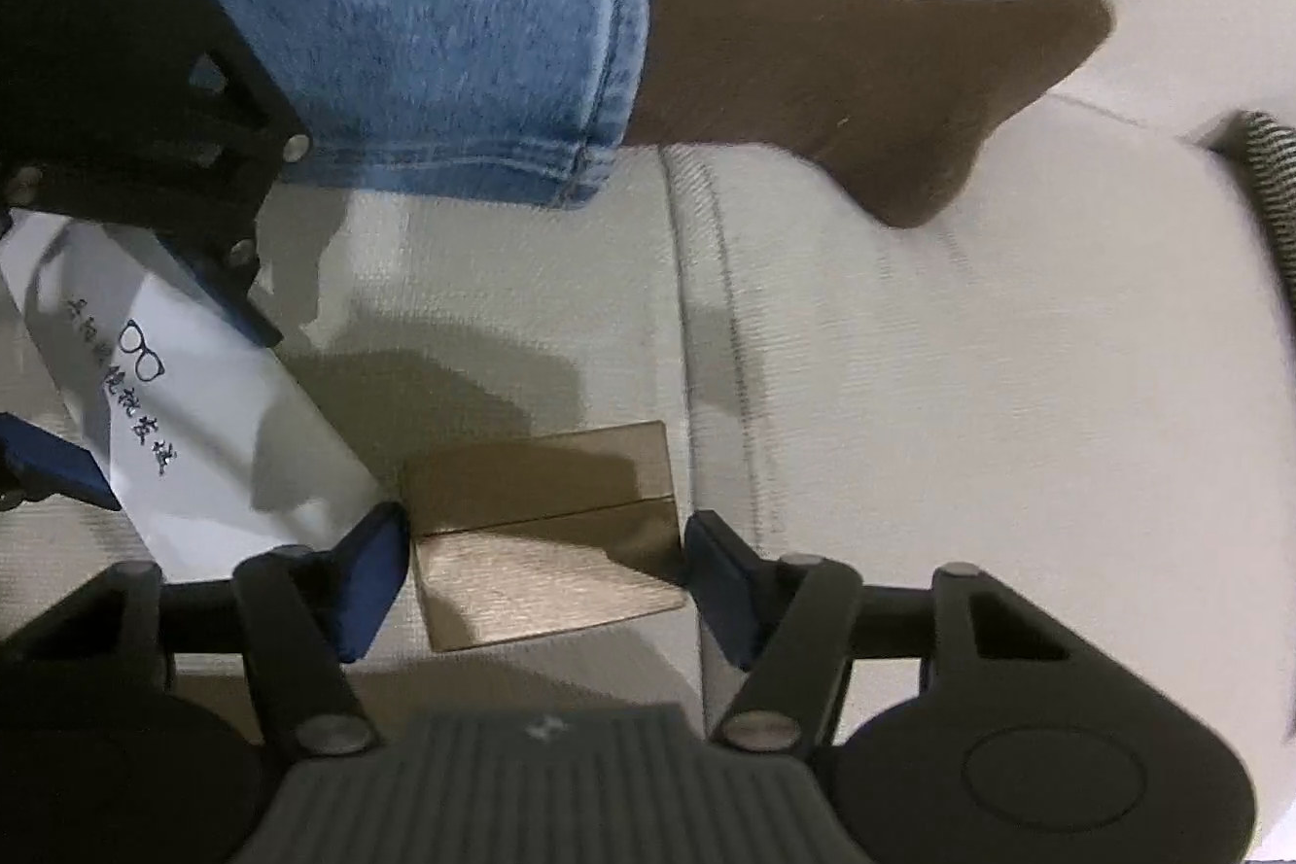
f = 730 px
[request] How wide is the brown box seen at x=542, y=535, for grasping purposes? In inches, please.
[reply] 1.9
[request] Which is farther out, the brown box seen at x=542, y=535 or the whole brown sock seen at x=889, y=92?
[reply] whole brown sock
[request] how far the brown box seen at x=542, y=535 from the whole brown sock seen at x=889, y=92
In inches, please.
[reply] 9.4
